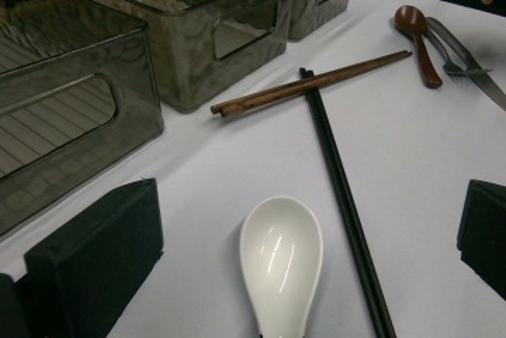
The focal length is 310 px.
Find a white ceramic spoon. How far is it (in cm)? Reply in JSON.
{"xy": [281, 235], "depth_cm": 15.9}
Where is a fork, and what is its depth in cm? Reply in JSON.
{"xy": [453, 69], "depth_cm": 32.9}
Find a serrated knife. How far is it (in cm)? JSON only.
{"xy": [482, 79], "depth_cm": 32.4}
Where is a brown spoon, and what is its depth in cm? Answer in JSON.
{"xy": [409, 19], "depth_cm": 38.2}
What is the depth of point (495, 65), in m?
0.352
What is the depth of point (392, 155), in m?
0.232
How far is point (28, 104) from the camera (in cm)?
13.7
